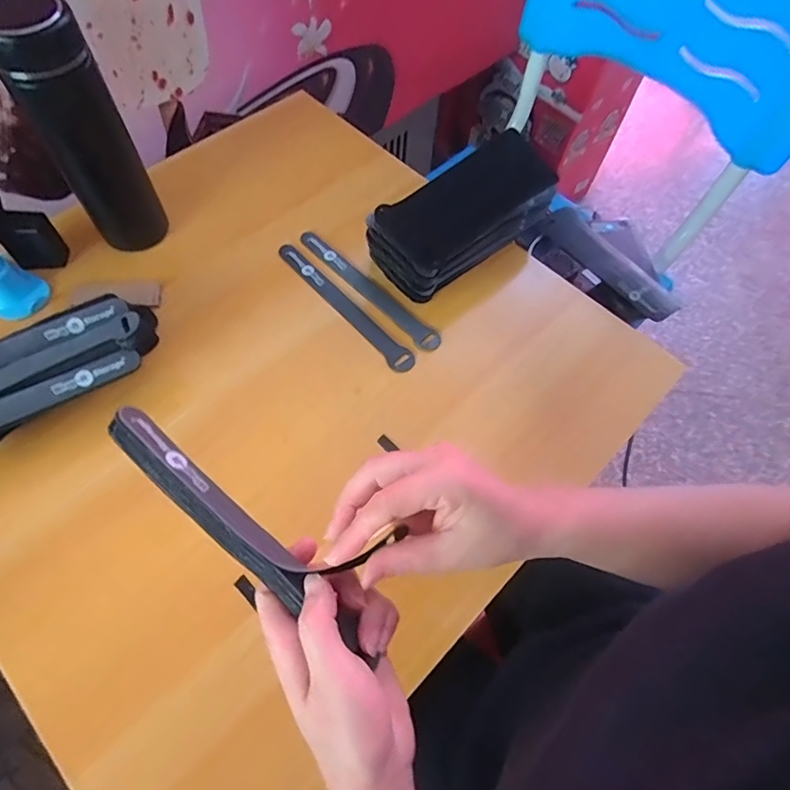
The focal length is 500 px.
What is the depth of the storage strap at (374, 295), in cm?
51.9
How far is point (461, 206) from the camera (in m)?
0.454
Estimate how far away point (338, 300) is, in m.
0.493
